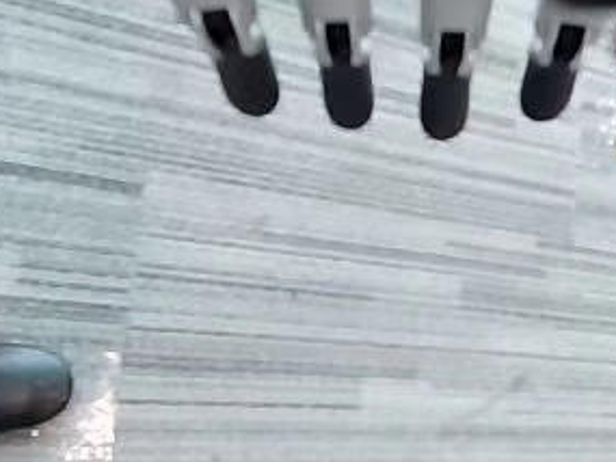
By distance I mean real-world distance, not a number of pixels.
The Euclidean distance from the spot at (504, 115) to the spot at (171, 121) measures 36.4cm.
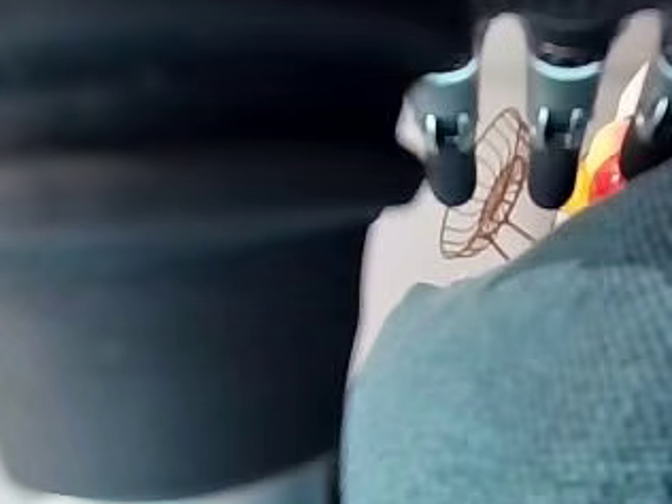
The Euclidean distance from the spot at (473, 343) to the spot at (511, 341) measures 2.0cm.
